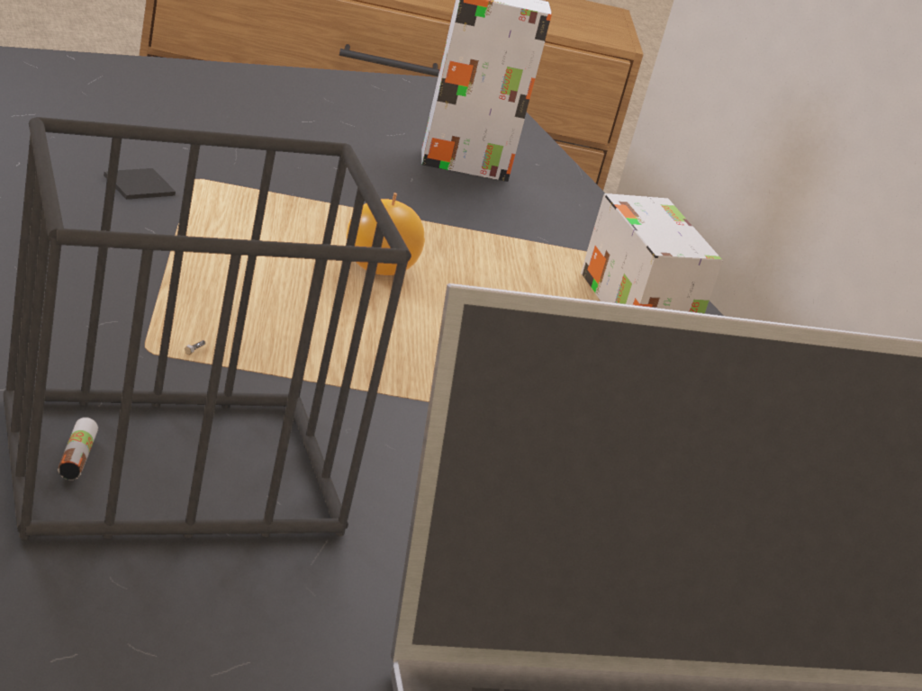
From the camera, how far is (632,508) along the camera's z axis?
0.878 meters

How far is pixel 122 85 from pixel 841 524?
885mm

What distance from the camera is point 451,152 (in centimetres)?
149.4

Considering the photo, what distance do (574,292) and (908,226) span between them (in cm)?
34.5

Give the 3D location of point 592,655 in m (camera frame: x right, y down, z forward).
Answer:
(0.075, 0.177, 0.890)

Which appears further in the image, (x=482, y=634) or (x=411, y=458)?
(x=411, y=458)

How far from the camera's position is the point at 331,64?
7.565ft

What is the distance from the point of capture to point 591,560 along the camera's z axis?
878 millimetres

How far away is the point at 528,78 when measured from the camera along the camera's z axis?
1.460 meters

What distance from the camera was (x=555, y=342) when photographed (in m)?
0.847

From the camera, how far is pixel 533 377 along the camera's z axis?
0.848m

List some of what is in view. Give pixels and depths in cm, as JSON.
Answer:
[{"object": "battery", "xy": [77, 449], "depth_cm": 96.0}, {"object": "box", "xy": [485, 85], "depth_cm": 146.2}]

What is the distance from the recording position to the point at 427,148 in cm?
149.2

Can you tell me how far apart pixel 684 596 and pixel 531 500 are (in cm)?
11.2

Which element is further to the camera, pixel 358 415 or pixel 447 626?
pixel 358 415

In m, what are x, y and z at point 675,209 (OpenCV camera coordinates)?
(0.184, -0.117, 1.335)

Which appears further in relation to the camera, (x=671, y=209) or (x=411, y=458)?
(x=671, y=209)

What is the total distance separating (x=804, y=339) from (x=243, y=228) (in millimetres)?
570
